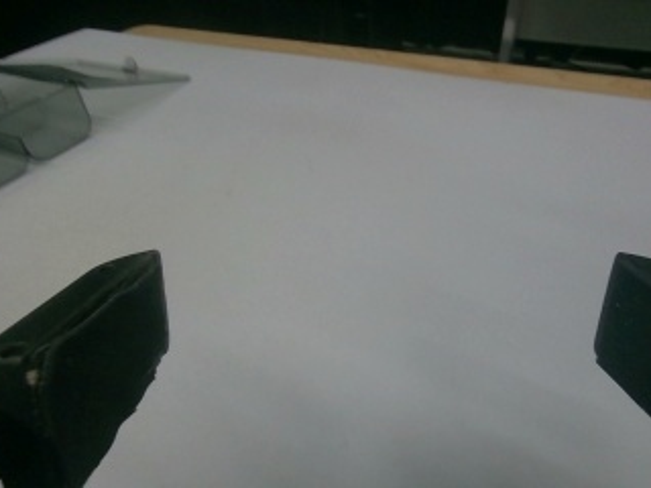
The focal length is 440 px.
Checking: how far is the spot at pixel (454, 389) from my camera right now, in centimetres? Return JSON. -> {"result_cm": 18.1}
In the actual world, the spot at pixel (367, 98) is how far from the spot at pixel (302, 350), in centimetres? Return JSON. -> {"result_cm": 26.9}
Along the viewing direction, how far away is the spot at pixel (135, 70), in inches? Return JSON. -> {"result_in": 19.4}
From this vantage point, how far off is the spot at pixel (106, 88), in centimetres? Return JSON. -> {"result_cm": 46.2}
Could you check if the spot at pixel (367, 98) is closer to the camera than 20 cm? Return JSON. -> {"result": false}
